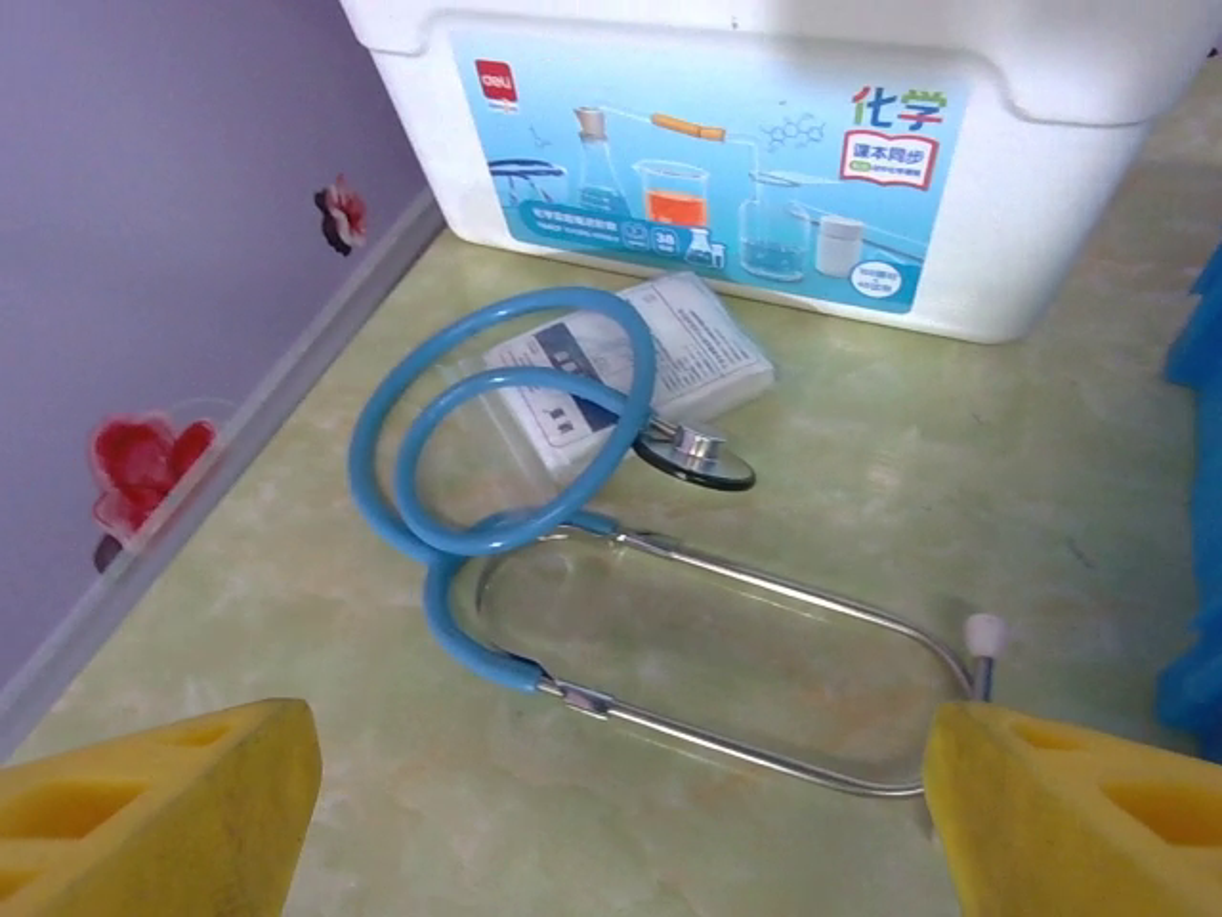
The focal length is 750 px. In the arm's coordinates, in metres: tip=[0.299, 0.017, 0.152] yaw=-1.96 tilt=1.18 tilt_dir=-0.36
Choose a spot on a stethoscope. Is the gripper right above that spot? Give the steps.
Stethoscope: at (680, 449)
Spot straight below the gripper: (662, 882)
Error right in the picture ~ 0.011 m
Error up in the picture ~ 0.129 m
Picture right, in the arm's axes = (cos(yaw), sin(yaw)) = (cos(-1.96), sin(-1.96)) = (-0.379, -0.925)
Picture up, in the arm's axes = (-sin(yaw), cos(yaw)) = (0.925, -0.379)
Move = error right * picture right + error up * picture up = 0.011 * (-0.379, -0.925) + 0.129 * (0.925, -0.379) = (0.115, -0.059) m
Target = tip + move = (0.299, 0.017) + (0.115, -0.059) = (0.414, -0.042) m
Distance to move = sqrt(0.115**2 + (-0.059)**2) = 0.129 m
Lined up (within 0.02 m)? 0.129 >= 0.02, so no
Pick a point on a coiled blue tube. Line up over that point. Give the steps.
Coiled blue tube: at (443, 545)
Spot straight below the gripper: (662, 882)
Error right in the picture ~ -0.072 m
Error up in the picture ~ 0.101 m
Picture right, in the arm's axes = (cos(yaw), sin(yaw)) = (cos(-1.96), sin(-1.96)) = (-0.379, -0.925)
Picture up, in the arm's axes = (-sin(yaw), cos(yaw)) = (0.925, -0.379)
Move = error right * picture right + error up * picture up = -0.072 * (-0.379, -0.925) + 0.101 * (0.925, -0.379) = (0.121, 0.028) m
Target = tip + move = (0.299, 0.017) + (0.121, 0.028) = (0.420, 0.045) m
Distance to move = sqrt(0.121**2 + 0.028**2) = 0.124 m
Lined up to begin with (within 0.02 m)? 0.124 >= 0.02, so no
